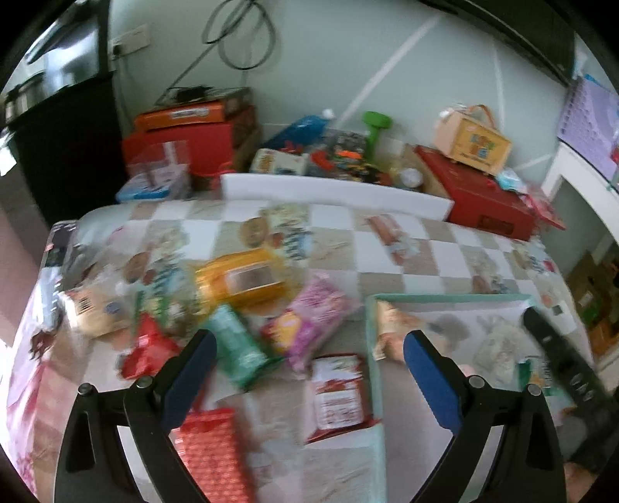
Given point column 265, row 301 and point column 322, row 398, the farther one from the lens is point column 265, row 301.
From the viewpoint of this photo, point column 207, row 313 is 212 millimetres away.
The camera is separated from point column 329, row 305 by 212 millimetres.
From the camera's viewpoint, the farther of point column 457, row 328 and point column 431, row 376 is point column 457, row 328.
